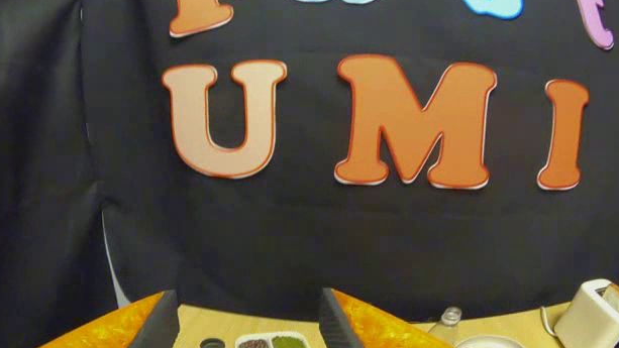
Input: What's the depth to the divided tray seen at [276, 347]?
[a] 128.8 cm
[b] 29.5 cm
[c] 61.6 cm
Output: [c]
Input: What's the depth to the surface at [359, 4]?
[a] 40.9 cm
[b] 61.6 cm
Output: [b]
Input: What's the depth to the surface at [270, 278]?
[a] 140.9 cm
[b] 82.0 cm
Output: [b]
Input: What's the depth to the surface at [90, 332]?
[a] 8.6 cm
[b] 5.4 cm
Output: [a]
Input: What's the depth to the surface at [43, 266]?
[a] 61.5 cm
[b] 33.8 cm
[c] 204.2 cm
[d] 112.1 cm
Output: [a]
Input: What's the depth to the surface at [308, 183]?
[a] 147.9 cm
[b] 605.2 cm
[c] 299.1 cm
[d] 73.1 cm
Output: [d]
